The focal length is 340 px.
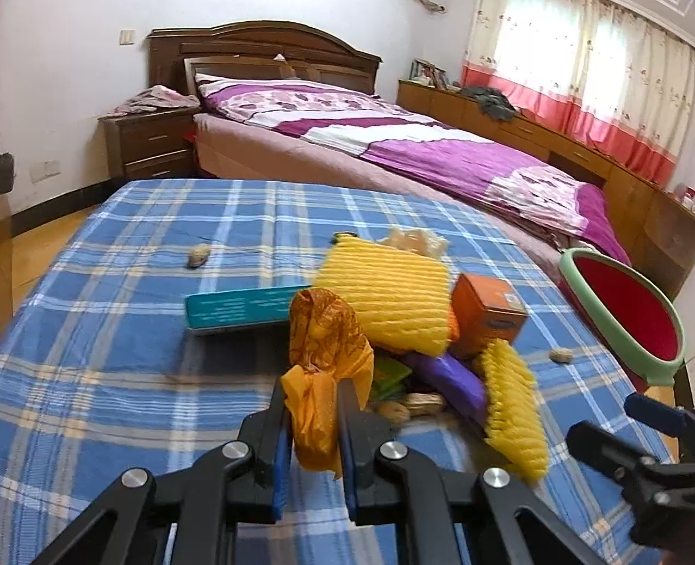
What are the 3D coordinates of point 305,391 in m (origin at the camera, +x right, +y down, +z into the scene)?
(-0.012, 0.032, 0.096)

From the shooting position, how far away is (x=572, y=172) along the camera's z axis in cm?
239.1

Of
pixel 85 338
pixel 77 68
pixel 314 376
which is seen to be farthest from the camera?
pixel 77 68

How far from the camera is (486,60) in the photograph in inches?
105.94

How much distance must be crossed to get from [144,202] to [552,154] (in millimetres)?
3185

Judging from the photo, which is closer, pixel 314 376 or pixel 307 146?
pixel 314 376

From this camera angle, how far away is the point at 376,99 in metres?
2.482

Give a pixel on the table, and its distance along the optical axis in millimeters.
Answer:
(105, 376), 160 millimeters

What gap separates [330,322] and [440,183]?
894 millimetres

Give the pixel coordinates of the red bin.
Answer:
(621,315)

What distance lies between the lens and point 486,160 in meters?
1.310

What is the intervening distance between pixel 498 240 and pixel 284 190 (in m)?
0.311

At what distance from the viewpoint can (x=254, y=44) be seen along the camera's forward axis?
171.7 centimetres

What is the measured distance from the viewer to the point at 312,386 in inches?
3.88

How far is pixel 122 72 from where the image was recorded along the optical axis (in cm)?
122.8

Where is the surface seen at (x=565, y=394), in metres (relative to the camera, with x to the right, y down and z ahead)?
(0.181, 0.087, 0.221)

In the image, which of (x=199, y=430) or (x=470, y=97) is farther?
(x=470, y=97)

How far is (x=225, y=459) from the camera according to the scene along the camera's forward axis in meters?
0.064

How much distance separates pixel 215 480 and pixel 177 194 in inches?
16.21
